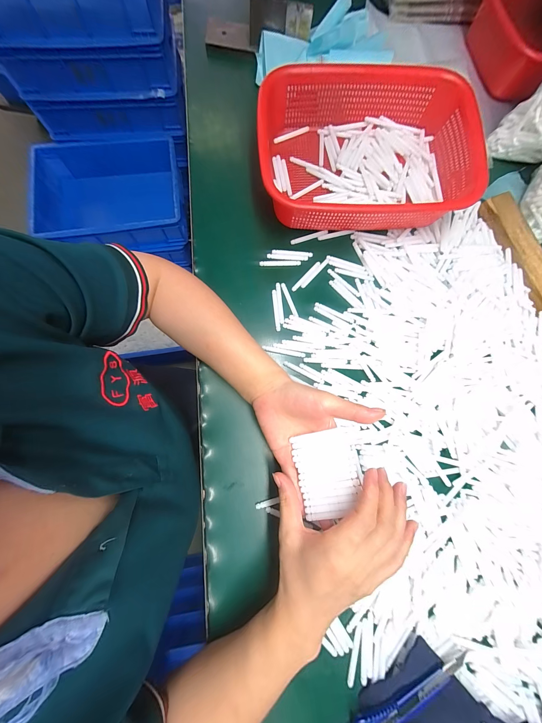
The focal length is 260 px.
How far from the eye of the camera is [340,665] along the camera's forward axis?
11.42 inches

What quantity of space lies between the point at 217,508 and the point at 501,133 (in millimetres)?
690

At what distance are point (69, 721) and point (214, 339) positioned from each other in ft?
0.904

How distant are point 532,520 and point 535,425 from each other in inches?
4.54

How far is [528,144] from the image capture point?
39.8cm

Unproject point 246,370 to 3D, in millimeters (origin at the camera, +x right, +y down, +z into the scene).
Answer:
(-27, 10, 287)

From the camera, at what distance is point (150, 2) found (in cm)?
57.4

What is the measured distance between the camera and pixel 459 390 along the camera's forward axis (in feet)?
1.148

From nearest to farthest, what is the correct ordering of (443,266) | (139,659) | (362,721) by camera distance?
1. (139,659)
2. (362,721)
3. (443,266)

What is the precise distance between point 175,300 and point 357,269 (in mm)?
256

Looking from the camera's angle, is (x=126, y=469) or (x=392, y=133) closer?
(x=126, y=469)

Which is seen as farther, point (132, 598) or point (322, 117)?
point (322, 117)

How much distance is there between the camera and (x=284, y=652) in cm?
22.6

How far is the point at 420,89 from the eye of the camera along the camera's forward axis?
0.359m

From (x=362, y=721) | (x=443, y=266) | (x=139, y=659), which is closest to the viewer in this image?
(x=139, y=659)

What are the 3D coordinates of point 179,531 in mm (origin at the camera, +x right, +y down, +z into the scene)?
(-90, 167, 257)

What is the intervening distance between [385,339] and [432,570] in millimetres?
281

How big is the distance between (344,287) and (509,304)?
0.780 feet

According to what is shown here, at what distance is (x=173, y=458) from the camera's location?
279 millimetres

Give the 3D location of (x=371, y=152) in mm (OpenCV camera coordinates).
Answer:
(150, -309, 389)

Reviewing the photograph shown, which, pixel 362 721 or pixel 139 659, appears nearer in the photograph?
pixel 139 659

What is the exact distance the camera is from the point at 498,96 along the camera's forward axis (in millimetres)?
458

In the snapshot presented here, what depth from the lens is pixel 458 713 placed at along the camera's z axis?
0.270m
